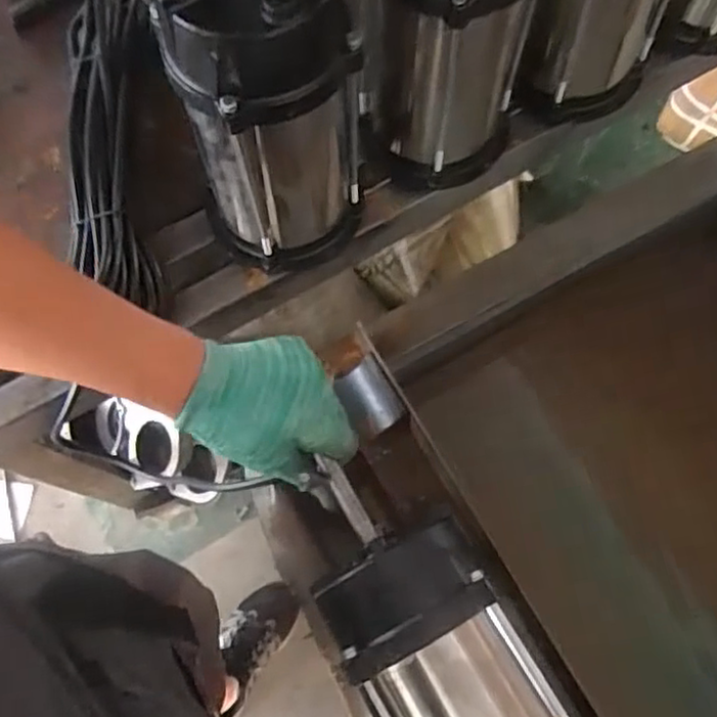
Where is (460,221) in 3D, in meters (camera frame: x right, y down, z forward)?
(0.204, -0.267, 1.389)

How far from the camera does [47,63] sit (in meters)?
0.738

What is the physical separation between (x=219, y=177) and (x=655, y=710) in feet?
2.329

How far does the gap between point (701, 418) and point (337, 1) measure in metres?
0.599

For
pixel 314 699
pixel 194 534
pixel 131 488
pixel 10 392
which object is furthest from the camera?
pixel 194 534

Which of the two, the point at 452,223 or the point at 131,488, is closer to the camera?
the point at 131,488

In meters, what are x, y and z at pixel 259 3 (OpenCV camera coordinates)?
(-0.058, -0.207, 0.421)

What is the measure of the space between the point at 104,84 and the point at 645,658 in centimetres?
83.2

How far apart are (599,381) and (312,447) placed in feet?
1.498

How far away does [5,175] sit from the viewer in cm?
70.5

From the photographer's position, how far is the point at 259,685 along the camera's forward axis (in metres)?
1.259

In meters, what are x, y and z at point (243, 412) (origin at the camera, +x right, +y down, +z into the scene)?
(-0.074, 0.037, 0.449)

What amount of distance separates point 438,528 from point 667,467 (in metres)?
0.450

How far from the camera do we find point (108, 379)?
43.2cm

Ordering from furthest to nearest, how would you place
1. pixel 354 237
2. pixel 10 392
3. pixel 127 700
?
pixel 354 237 → pixel 10 392 → pixel 127 700

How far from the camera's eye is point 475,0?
486 millimetres

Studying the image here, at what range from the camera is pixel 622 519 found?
804mm

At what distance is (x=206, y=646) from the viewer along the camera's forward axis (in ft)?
2.733

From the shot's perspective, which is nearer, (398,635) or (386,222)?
(398,635)

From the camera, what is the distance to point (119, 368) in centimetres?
42.2

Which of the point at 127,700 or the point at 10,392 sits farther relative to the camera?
the point at 10,392

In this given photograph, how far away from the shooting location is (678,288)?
74.3cm

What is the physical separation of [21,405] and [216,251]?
0.727ft
